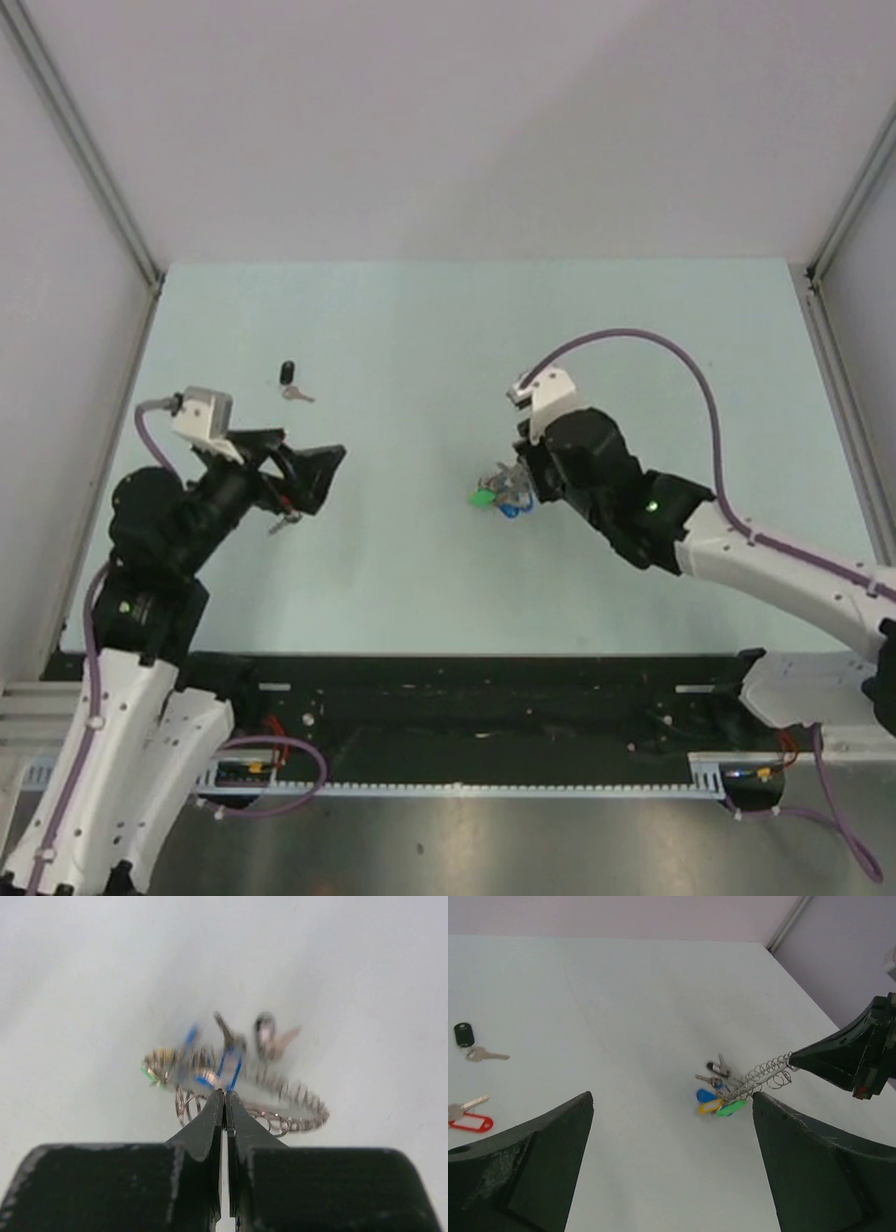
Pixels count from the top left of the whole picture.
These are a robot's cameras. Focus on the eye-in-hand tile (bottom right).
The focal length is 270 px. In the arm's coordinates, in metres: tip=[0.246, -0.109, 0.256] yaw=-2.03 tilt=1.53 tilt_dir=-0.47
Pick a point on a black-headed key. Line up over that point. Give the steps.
Black-headed key: pixel (463, 1033)
Spot straight below the gripper: (611, 1196)
Gap right in the picture: about -0.248 m
Gap up in the picture: about 0.205 m
Picture right, in the arm's axes = (cos(yaw), sin(yaw)) = (cos(-2.03), sin(-2.03)) = (-0.443, -0.896)
Picture up, in the arm's axes = (-sin(yaw), cos(yaw)) = (0.896, -0.443)
Move = gap right * picture right + gap up * picture up = -0.248 * (-0.443, -0.896) + 0.205 * (0.896, -0.443) = (0.294, 0.131) m
Goal = tip + move = (0.246, -0.109) + (0.294, 0.131) = (0.540, 0.022) m
Distance to move = sqrt(0.294^2 + 0.131^2) = 0.322 m
Lined up before moving (within 0.02 m)? 0.322 >= 0.02, so no
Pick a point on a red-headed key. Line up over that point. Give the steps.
Red-headed key: pixel (470, 1121)
Spot straight below the gripper: (611, 1196)
Gap right in the picture: about -0.187 m
Gap up in the picture: about 0.074 m
Picture right, in the arm's axes = (cos(yaw), sin(yaw)) = (cos(-2.03), sin(-2.03)) = (-0.443, -0.896)
Picture up, in the arm's axes = (-sin(yaw), cos(yaw)) = (0.896, -0.443)
Move = gap right * picture right + gap up * picture up = -0.187 * (-0.443, -0.896) + 0.074 * (0.896, -0.443) = (0.149, 0.135) m
Goal = tip + move = (0.246, -0.109) + (0.149, 0.135) = (0.395, 0.026) m
Distance to move = sqrt(0.149^2 + 0.135^2) = 0.201 m
Lined up before moving (within 0.02 m)? 0.201 >= 0.02, so no
